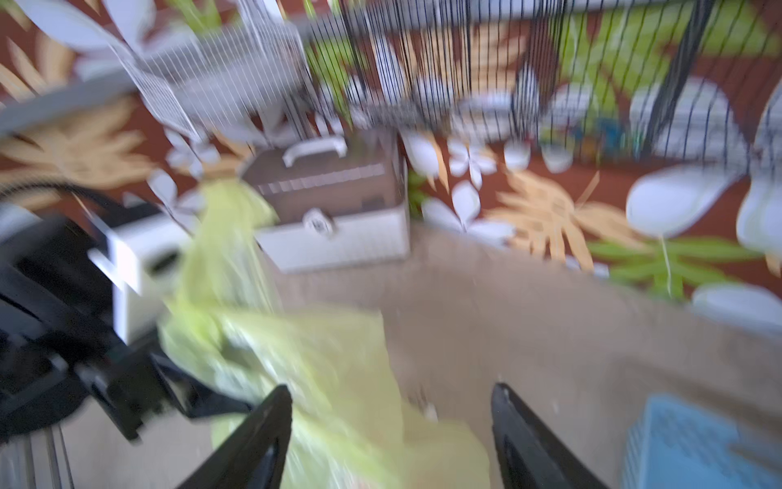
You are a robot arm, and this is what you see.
From the viewpoint of the camera, is the light-blue basket @ (682, 442) to the right or left of the plastic bag @ (264, 352)?
right
Quick one: is the light-blue basket @ (682, 442) farther from the lens than the plastic bag @ (264, 352), or closer?
farther
Does the light-blue basket @ (682, 442) need to move down or up in the image so that it reaches the plastic bag @ (264, 352)?
up
